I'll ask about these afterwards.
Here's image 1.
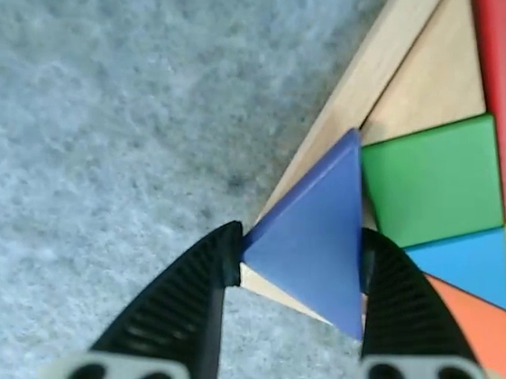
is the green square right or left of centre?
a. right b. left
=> a. right
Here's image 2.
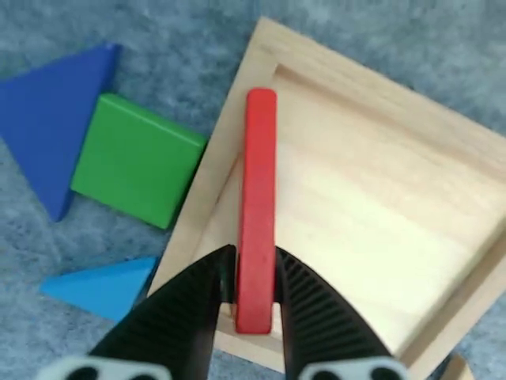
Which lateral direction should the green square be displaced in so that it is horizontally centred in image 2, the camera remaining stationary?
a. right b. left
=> a. right
